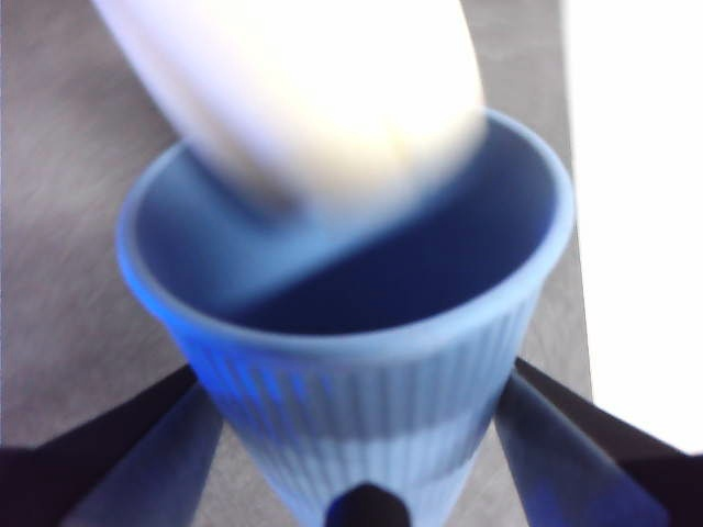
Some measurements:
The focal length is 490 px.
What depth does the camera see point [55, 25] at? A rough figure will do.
approximately 18 centimeters

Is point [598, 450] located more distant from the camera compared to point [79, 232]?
no

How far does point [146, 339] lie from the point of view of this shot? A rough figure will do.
approximately 22 centimeters

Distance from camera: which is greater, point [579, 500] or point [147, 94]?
point [147, 94]

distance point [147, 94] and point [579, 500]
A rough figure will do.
approximately 22 centimeters

